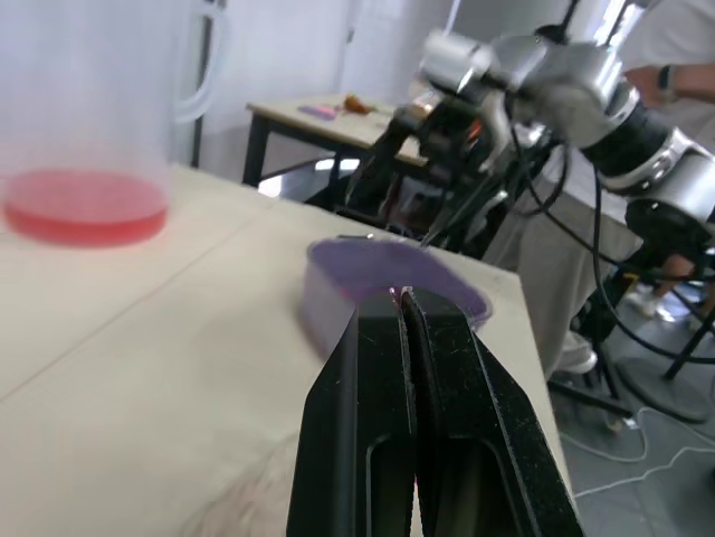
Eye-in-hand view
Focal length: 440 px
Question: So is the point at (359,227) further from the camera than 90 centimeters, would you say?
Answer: No

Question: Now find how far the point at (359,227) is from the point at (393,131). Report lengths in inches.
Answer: 12.7 inches

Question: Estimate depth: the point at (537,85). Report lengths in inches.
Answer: 12.9 inches

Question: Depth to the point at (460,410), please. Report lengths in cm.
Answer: 6.0 centimeters

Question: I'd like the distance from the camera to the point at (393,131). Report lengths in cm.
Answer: 35.5 centimeters

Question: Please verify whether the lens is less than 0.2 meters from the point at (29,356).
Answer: No

